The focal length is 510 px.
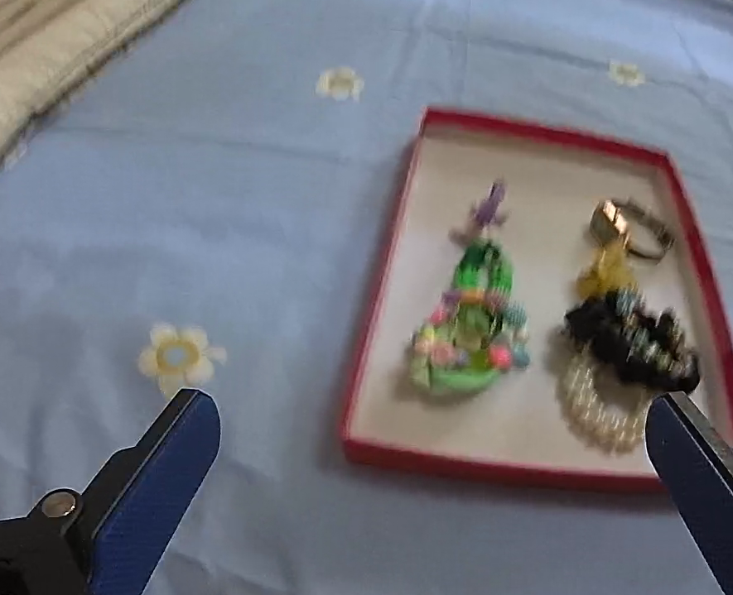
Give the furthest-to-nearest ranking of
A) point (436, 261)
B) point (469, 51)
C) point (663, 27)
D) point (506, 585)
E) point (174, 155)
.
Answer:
point (663, 27) → point (469, 51) → point (174, 155) → point (436, 261) → point (506, 585)

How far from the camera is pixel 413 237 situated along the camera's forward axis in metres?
0.34

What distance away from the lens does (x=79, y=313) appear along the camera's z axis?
288 mm

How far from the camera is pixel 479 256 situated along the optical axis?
31.4 cm

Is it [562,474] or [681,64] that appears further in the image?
[681,64]

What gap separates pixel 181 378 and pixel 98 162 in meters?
0.24

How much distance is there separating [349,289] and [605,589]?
21.9 cm

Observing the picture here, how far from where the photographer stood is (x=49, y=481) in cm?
22.2

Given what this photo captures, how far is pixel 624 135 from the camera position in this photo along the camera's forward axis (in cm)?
41.8

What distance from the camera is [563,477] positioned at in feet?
0.69

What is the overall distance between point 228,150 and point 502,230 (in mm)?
225

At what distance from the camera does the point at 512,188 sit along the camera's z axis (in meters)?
0.37

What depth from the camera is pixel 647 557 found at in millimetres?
200

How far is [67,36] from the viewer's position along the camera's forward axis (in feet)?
1.46

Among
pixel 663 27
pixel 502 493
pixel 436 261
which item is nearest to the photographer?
pixel 502 493

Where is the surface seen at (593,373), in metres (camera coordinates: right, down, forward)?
(0.123, 0.044, 0.259)

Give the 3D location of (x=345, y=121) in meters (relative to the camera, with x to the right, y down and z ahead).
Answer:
(-0.020, -0.149, 0.418)

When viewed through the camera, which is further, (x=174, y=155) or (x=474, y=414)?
(x=174, y=155)

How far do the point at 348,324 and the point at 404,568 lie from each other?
5.48 inches

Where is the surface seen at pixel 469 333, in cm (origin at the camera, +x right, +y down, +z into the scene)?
(5.4, 2.0, 26.6)

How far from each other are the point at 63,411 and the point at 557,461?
26.7 cm

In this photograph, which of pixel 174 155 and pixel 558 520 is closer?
pixel 558 520

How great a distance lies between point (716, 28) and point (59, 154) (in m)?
0.93
